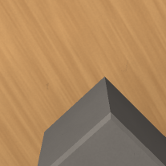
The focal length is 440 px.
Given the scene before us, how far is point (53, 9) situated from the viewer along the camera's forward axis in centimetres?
19.4

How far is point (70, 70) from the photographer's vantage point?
20.3 cm

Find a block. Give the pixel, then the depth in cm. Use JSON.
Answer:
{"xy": [115, 161], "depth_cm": 16.4}

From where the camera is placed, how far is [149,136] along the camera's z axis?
7.18 inches

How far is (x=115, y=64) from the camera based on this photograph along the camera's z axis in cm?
20.2

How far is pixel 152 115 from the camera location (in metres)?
0.209

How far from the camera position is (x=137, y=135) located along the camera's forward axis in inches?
6.53
